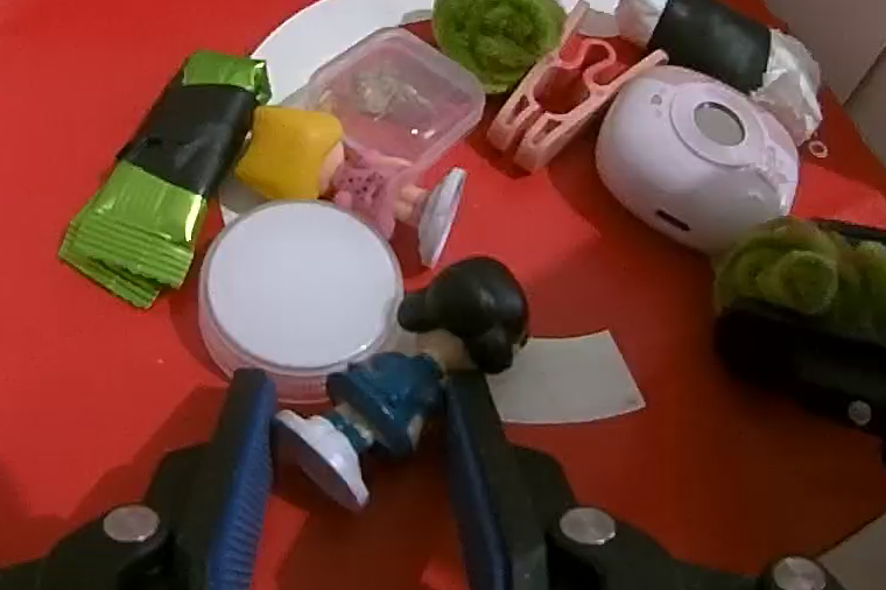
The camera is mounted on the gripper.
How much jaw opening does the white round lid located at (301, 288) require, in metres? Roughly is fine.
0.04 metres
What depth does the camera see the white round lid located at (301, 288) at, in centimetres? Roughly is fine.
13 centimetres
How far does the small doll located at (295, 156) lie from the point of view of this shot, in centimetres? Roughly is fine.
14 centimetres
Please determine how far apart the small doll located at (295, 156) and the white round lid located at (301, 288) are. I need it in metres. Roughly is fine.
0.03 metres
